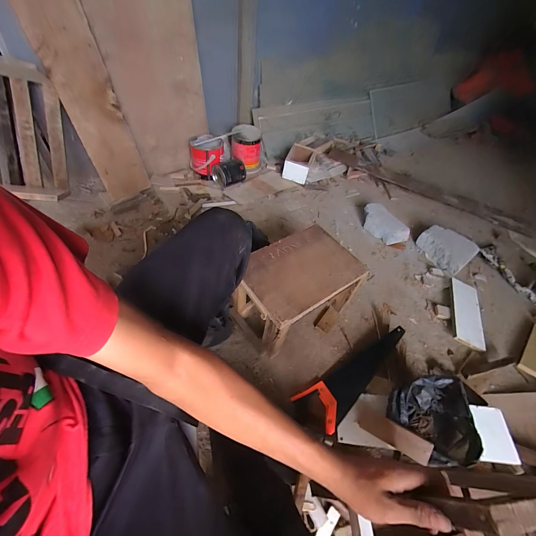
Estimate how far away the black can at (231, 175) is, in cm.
126.8
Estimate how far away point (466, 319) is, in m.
0.93
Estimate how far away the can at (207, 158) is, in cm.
129.5
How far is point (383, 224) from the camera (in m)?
1.13
